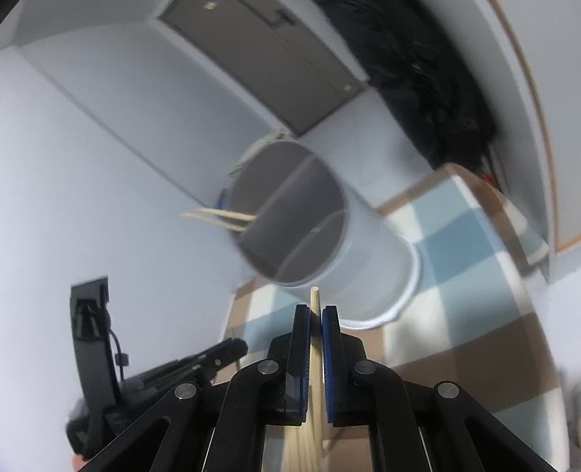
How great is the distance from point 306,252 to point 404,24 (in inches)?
13.61

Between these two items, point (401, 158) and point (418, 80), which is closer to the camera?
point (418, 80)

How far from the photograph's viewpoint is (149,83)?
5.003ft

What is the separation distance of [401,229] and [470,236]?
93mm

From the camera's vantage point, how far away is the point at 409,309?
0.228 metres

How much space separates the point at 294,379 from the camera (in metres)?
0.074

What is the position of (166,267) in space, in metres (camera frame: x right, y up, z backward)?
(-0.583, -0.144, -1.162)

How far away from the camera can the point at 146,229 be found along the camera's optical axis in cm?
116.0

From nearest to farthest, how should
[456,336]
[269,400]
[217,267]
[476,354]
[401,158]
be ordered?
[269,400]
[476,354]
[456,336]
[401,158]
[217,267]

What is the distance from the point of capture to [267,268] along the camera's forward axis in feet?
0.757

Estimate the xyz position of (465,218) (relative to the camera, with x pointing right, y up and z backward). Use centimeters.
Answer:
(17.6, 1.9, -23.1)

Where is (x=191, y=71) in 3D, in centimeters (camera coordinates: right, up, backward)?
(-90.6, 143.4, -192.6)

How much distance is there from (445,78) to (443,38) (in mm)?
72

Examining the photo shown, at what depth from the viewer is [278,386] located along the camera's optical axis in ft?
0.239

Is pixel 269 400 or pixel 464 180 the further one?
pixel 464 180

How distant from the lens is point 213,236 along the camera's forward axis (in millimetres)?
1441

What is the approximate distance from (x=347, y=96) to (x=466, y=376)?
8.368ft

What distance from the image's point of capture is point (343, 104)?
2.288 m

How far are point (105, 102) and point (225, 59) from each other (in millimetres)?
1341

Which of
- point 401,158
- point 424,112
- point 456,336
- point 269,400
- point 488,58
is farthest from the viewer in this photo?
point 401,158

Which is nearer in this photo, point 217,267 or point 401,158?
point 401,158

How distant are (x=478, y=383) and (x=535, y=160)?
0.303m

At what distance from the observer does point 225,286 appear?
1.359 metres
